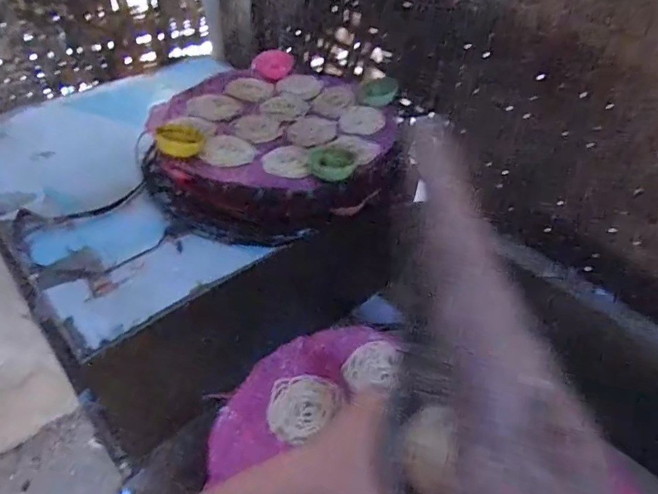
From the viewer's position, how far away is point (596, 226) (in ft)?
2.407

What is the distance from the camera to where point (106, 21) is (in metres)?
1.024

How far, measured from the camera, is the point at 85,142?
0.739m

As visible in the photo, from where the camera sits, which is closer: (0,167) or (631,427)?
(0,167)

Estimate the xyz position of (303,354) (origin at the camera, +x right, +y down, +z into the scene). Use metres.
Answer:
(-0.027, 0.113, 0.497)

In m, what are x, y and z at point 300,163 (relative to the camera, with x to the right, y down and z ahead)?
(-0.037, -0.105, 0.593)

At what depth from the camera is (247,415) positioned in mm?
445

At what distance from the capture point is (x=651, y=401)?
734mm

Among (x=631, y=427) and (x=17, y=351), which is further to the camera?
(x=17, y=351)

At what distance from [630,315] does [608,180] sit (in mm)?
214

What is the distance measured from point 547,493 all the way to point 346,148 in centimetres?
50.2

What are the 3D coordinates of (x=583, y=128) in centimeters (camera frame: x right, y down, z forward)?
(36.4, -17.1, 69.7)

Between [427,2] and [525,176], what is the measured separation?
33.1 centimetres

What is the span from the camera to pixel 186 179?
1.855 ft

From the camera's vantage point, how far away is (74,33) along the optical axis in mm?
989

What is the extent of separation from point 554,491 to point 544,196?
0.689 meters

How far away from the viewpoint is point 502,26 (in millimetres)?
716

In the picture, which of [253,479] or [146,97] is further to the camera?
[146,97]

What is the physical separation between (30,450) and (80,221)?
3.586ft

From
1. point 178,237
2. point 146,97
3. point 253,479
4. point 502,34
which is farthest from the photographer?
point 146,97

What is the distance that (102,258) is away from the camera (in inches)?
21.93

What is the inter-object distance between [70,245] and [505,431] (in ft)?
1.819

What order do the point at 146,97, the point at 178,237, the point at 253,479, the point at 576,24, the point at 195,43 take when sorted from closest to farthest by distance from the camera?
the point at 253,479
the point at 178,237
the point at 576,24
the point at 146,97
the point at 195,43
